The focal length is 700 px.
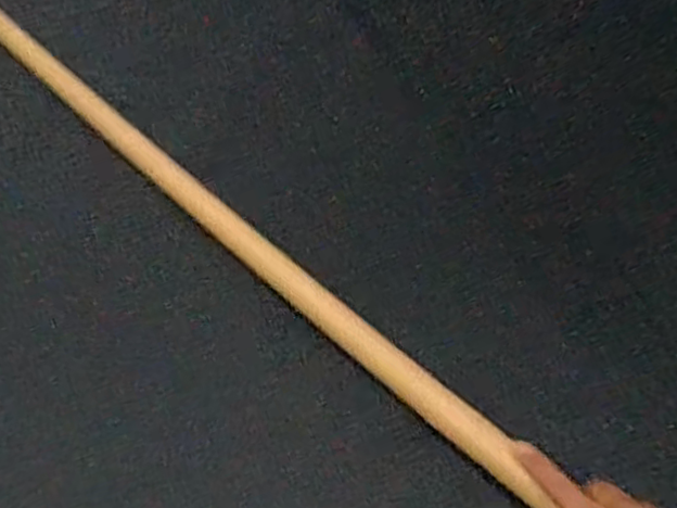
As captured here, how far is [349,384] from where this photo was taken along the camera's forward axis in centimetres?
68.2

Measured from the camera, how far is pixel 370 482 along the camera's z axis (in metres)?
0.64

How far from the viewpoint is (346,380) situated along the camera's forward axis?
685mm

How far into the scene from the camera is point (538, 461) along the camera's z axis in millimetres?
569

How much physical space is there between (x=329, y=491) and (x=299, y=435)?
6.1cm

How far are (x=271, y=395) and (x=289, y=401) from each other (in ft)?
0.07

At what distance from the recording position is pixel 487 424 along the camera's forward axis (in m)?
0.60

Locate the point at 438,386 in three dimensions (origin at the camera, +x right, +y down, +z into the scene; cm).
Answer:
(8.8, 11.8, 62.5)

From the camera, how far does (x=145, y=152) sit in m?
0.81

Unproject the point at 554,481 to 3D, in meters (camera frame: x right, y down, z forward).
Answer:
(0.167, 0.178, 0.555)

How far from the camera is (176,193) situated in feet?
2.53

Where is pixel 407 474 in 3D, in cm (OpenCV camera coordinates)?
(6.1, 20.0, 63.1)

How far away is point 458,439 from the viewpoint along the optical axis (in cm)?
60.2

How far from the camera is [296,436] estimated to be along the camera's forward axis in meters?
0.67

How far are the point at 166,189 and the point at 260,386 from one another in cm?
25.0
